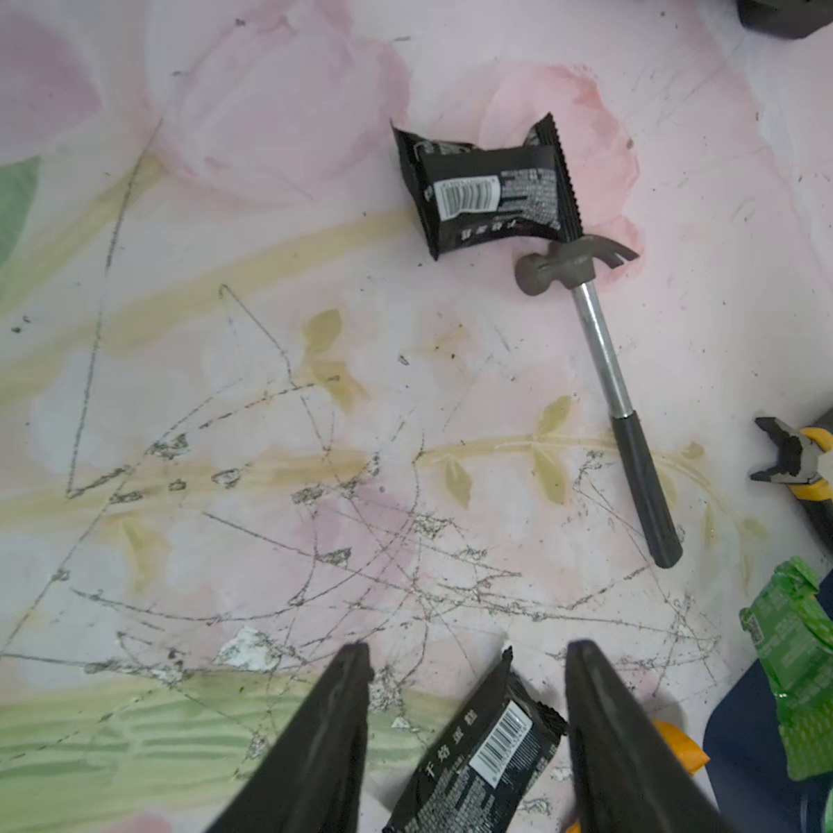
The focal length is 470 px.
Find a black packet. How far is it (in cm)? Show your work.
Location: (489, 756)
Edges: (439, 735), (526, 791)
Size in pixels = √((526 − 439)² + (791 − 735)²) = 103 px
Real size ≈ 4.0 cm
Depth = focal length × real size ÷ size in pixels = 470 × 4.0 ÷ 103 = 18.3 cm
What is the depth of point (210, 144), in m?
0.17
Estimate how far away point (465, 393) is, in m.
0.21
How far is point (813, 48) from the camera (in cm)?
35.4
